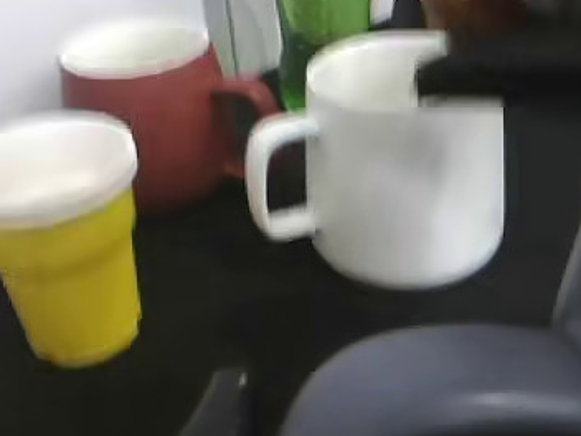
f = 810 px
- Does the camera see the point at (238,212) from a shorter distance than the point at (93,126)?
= no
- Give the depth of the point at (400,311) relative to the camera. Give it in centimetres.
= 33.3
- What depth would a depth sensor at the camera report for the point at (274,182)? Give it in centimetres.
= 43.2
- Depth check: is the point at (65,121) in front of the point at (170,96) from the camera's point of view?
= yes
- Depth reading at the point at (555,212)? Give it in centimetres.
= 38.4
